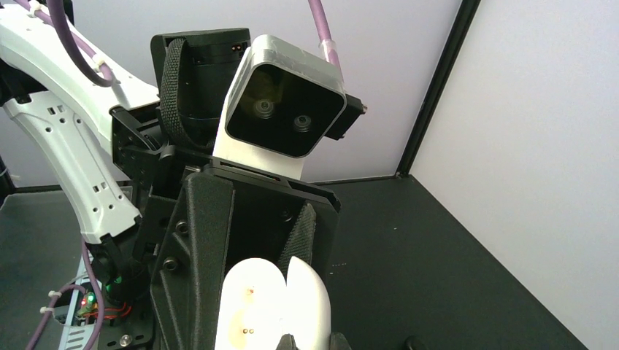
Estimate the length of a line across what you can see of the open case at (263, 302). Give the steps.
Physical size ~ 4.0 cm
Endpoints: (220, 302), (329, 302)
Size in the image = 329 - 220 = 109 px
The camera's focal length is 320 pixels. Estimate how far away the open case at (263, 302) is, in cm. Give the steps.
Depth = focal length * physical size / size in the image = 320 * 4.0 / 109 = 11.7 cm
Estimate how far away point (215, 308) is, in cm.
11.4
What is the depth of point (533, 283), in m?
0.661
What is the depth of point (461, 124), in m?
0.813
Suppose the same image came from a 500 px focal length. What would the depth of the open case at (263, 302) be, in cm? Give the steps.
Depth = focal length * physical size / size in the image = 500 * 4.0 / 109 = 18.3 cm
